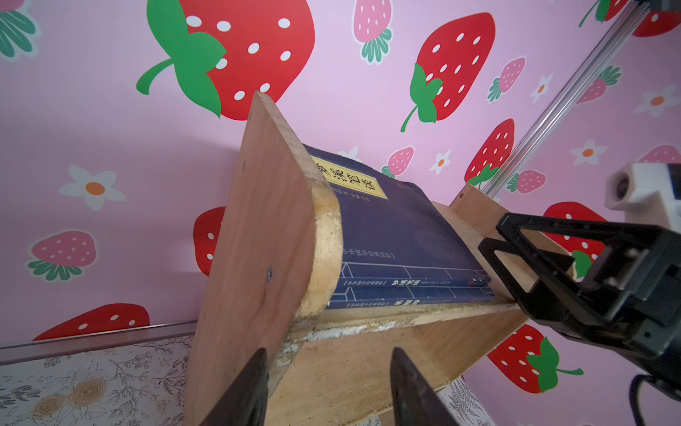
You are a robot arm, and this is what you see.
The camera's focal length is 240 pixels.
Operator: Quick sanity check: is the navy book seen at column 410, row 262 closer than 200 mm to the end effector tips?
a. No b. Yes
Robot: b
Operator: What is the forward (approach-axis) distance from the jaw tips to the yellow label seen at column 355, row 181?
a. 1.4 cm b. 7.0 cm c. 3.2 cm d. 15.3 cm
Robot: d
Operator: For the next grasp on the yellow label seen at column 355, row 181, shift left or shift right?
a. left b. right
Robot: b
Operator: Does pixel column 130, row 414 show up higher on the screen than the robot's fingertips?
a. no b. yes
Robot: a
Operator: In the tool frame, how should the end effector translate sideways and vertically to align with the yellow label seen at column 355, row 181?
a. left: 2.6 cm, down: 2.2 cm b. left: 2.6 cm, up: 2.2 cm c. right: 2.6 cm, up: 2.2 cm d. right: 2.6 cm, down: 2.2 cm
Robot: c
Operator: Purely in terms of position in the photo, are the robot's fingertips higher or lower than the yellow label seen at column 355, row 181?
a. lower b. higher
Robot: a
